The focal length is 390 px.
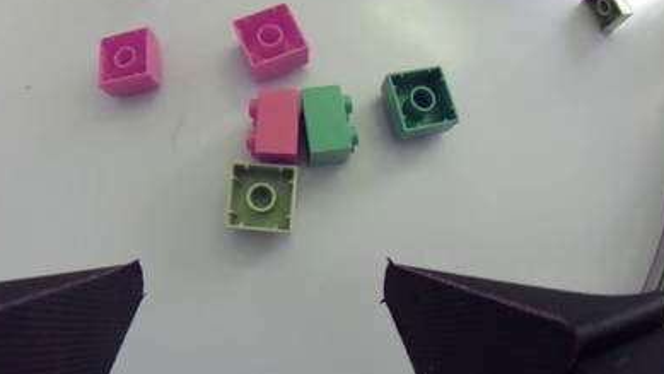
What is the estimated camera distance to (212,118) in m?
0.20

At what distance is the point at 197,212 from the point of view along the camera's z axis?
19.4 cm

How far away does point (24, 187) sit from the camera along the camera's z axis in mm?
186

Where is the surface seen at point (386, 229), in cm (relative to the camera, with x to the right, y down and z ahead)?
(2.9, 2.2, 20.0)

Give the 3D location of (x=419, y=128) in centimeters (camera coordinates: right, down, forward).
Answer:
(4.3, -2.8, 18.5)

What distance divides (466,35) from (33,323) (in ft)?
0.82

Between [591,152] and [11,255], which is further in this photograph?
[591,152]

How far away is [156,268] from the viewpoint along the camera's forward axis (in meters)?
0.19

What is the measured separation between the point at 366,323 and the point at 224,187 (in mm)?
103

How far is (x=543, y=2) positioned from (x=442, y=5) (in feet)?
0.29

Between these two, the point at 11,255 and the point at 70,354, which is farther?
the point at 11,255

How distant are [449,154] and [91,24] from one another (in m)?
0.24

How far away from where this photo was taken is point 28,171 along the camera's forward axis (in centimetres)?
18.8

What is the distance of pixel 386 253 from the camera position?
198 millimetres

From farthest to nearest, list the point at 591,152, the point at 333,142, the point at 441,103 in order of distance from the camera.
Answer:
the point at 591,152, the point at 441,103, the point at 333,142

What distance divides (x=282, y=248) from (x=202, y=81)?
0.10 meters

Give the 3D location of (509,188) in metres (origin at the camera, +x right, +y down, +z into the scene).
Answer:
(0.104, 0.002, 0.209)

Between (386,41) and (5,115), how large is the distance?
0.26 m

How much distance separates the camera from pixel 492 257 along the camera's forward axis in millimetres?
203

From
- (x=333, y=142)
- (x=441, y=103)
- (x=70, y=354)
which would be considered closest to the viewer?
(x=70, y=354)

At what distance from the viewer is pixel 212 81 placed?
0.671 ft

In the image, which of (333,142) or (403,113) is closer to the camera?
(333,142)

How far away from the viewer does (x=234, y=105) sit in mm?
203
